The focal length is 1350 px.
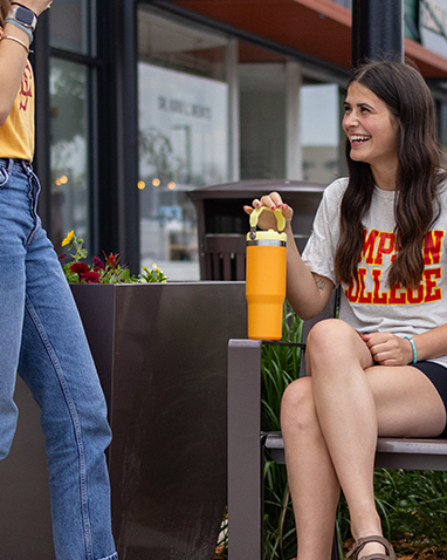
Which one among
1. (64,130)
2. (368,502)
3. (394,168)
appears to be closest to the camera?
(368,502)

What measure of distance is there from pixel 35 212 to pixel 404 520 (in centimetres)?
165

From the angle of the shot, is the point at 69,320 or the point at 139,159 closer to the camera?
the point at 69,320

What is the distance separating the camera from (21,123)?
343 centimetres

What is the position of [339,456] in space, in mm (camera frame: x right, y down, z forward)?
(279, 422, 3213)

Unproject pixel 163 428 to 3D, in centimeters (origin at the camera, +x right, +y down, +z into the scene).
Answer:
(-17, 41, 377)

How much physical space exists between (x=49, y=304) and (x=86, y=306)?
0.66 ft

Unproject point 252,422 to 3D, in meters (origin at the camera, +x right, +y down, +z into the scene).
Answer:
(0.07, 0.36, 3.43)

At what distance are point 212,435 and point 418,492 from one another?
0.76 meters

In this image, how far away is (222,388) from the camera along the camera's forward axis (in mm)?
4028

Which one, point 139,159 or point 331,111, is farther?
point 331,111

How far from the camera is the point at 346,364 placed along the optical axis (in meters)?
3.26

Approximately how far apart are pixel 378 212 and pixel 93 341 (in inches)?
34.0

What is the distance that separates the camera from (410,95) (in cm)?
366

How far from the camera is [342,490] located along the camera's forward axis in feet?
11.4

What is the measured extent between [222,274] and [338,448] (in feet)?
8.11

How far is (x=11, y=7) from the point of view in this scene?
3.31 metres

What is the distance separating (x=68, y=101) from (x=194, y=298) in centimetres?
666

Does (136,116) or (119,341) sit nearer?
(119,341)

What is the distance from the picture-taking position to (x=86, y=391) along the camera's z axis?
343 cm

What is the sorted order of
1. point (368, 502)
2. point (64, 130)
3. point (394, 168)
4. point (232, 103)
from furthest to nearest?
point (232, 103) → point (64, 130) → point (394, 168) → point (368, 502)

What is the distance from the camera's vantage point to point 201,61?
12.5 m

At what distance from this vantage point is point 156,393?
12.2ft
